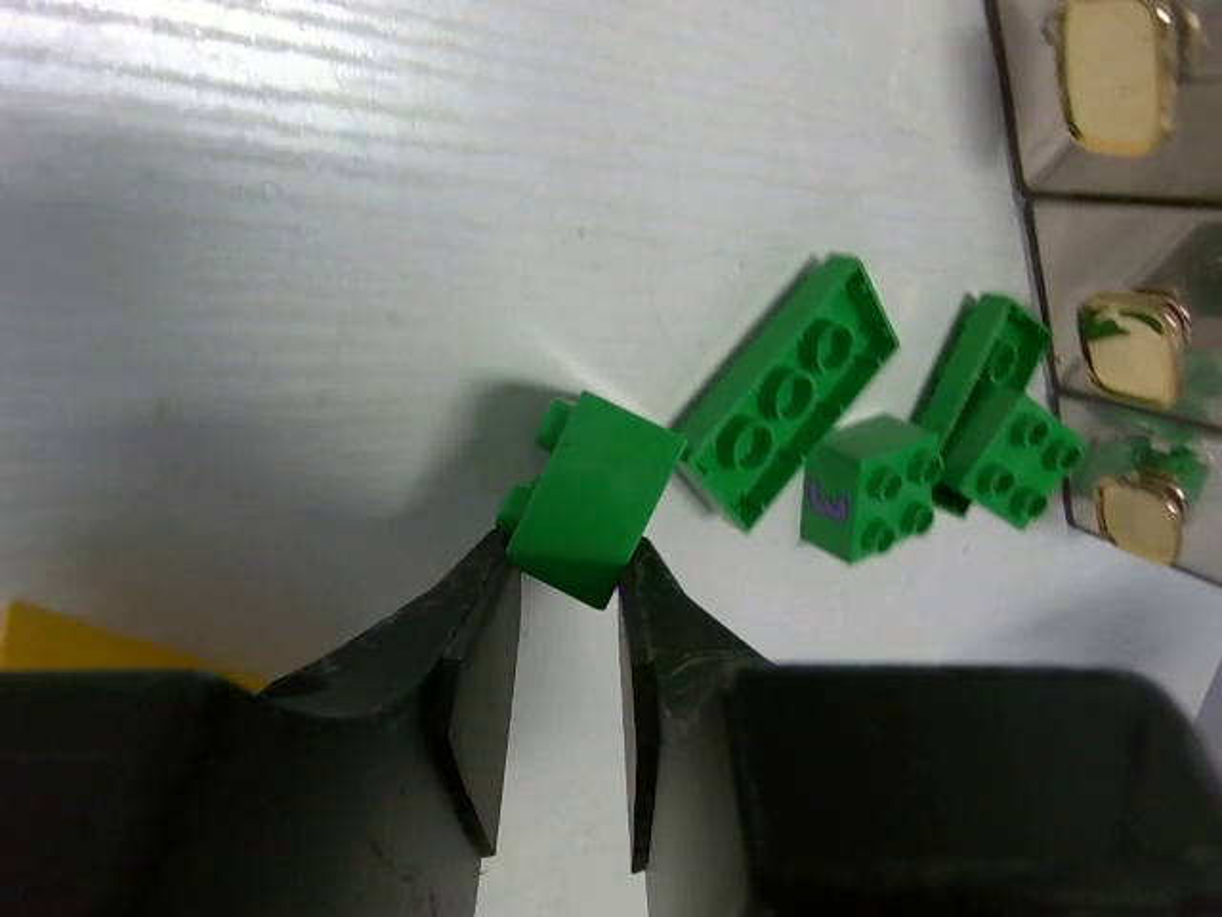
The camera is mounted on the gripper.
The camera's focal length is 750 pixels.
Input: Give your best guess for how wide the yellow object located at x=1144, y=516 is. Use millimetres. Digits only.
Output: 28
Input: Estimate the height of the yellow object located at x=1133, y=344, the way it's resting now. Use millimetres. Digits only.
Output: 46
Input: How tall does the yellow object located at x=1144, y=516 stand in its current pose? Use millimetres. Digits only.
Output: 47
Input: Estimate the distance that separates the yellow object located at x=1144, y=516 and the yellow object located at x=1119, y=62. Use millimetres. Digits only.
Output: 154
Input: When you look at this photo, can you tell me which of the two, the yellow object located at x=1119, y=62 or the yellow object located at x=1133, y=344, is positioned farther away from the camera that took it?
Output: yellow object located at x=1133, y=344
